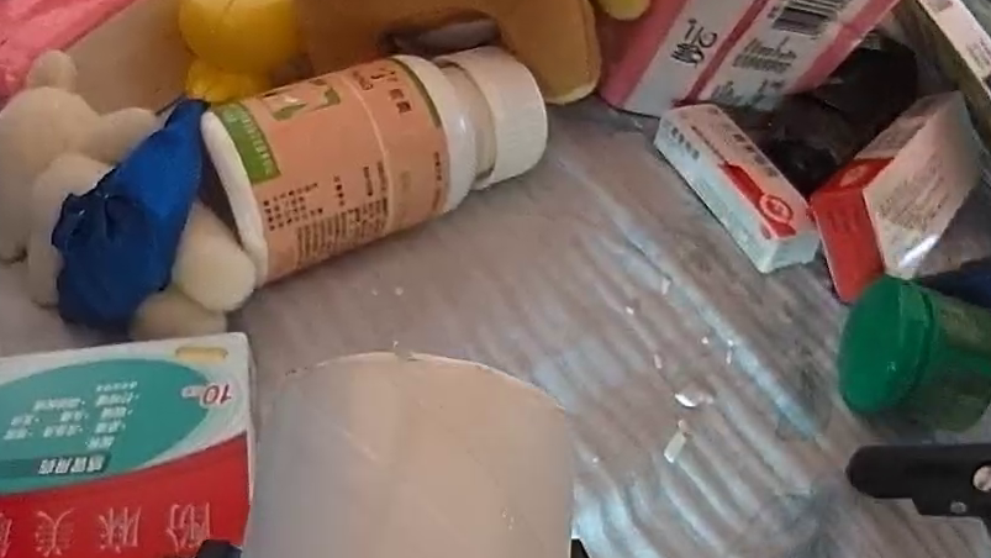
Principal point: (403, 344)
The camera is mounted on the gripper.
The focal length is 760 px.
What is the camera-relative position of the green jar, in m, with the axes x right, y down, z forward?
0.147, -0.002, 0.177
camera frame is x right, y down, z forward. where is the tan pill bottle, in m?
-0.006, -0.053, 0.200
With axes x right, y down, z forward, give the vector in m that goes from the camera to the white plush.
-0.087, -0.052, 0.196
